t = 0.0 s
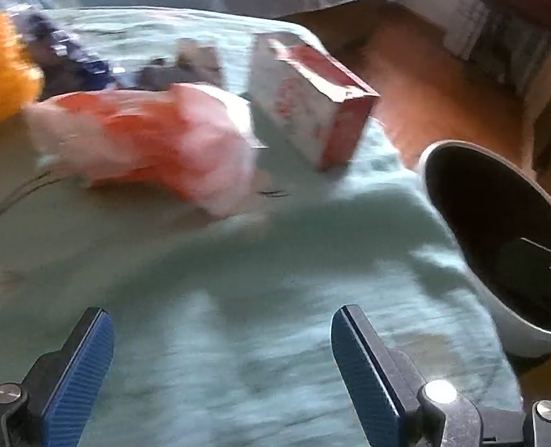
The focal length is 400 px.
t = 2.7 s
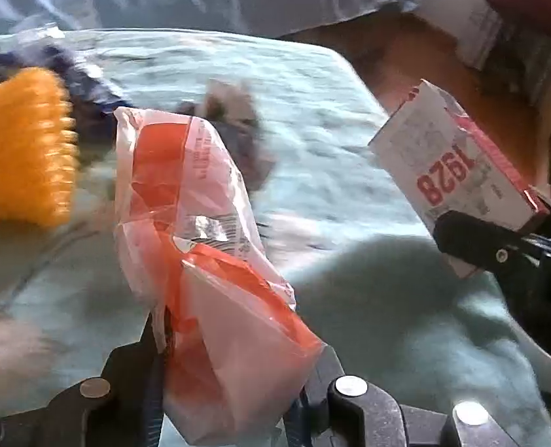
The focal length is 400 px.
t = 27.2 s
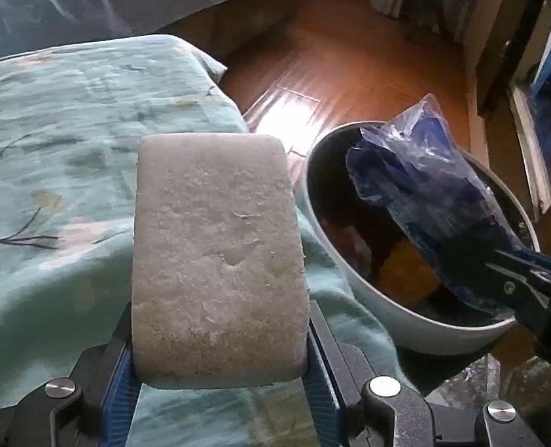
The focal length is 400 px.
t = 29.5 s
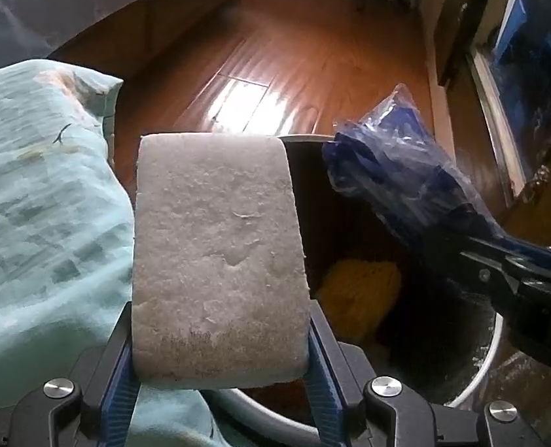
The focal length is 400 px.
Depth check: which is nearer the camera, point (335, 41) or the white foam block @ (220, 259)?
The white foam block @ (220, 259).
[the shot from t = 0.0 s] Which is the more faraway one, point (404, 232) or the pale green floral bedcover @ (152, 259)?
Point (404, 232).
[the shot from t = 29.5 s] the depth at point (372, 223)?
31.0cm.
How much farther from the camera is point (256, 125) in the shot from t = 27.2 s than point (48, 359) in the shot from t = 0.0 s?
99.5cm.
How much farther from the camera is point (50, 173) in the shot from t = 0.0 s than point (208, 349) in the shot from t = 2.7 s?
9.6cm.
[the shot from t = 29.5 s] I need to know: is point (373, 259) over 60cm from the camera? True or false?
False.
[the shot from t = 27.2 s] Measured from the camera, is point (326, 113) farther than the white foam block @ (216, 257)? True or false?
True.
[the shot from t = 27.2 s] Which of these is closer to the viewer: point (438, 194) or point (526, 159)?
Point (438, 194).
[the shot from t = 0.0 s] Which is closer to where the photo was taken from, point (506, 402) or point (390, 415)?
Point (390, 415).
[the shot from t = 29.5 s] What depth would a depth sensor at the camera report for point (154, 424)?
12.5cm.
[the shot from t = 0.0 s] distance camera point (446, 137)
132.3cm.
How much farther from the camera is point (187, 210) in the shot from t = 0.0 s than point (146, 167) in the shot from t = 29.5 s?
7.1cm.
